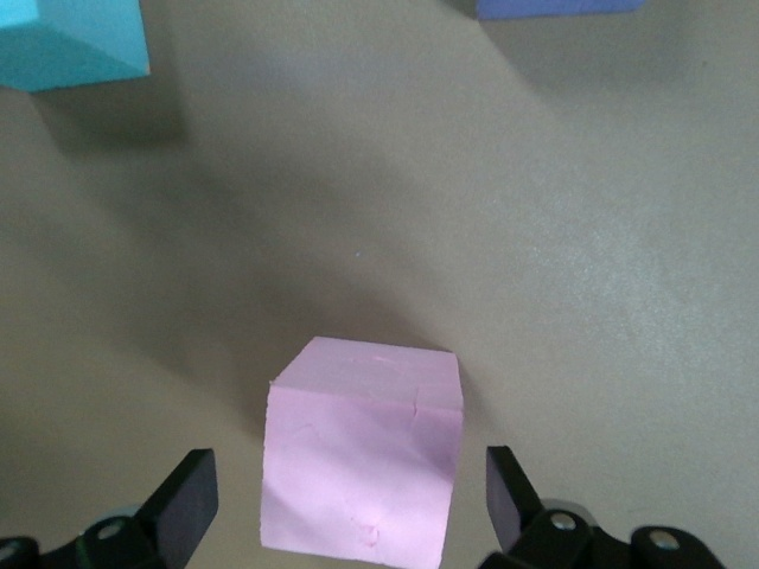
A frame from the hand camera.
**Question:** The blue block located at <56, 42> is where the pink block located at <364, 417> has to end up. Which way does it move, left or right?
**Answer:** Left.

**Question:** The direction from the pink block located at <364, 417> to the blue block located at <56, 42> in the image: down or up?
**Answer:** Up.

